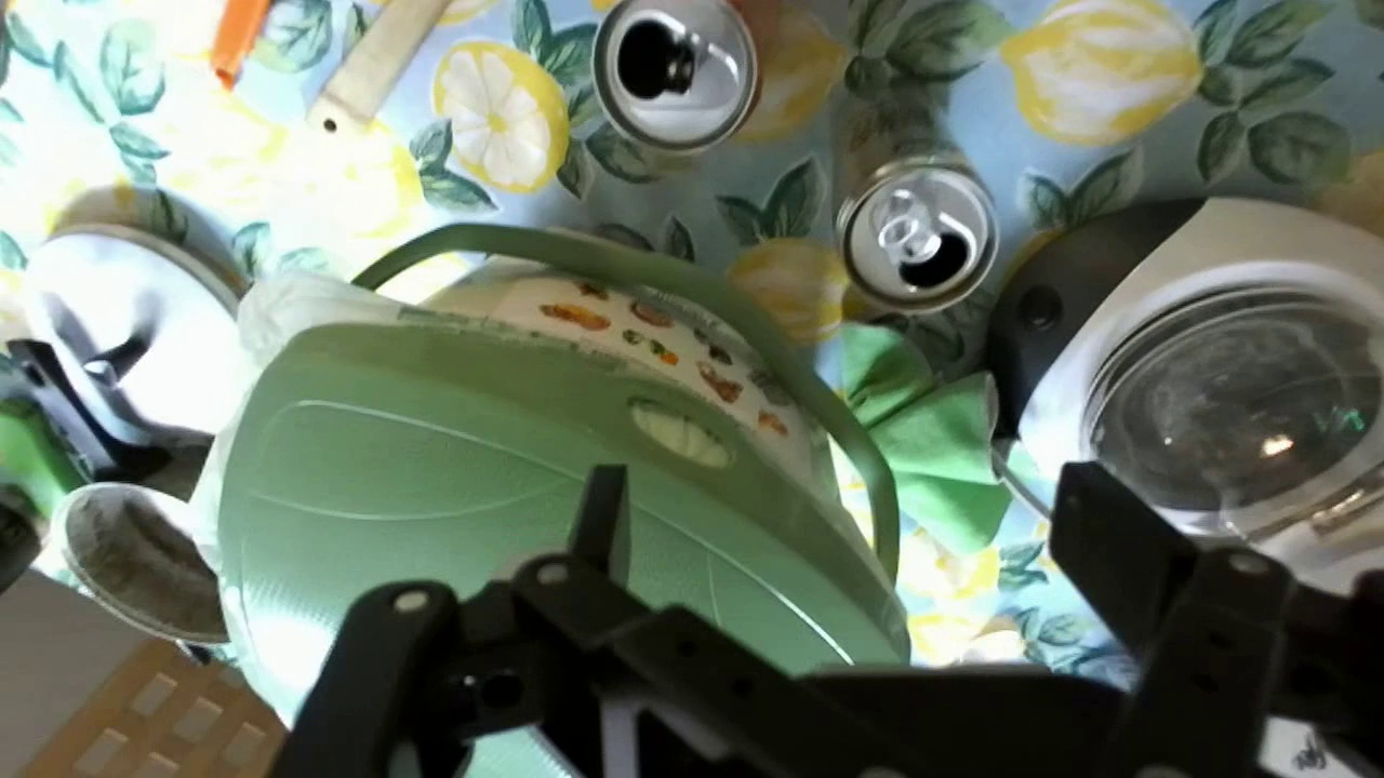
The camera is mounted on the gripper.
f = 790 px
Across, is the lid at [920, 223] bigger than 1 inch?
yes

Determine whether the green cloth or the lid at [920, 223] is closer to the camera. Answer in a sentence.
The lid is the nearer one.

How far is the silver can at [675, 61] located from the green cloth at [930, 423]? Use inches. Answer in a sentence.
It comes to 10.3 inches.

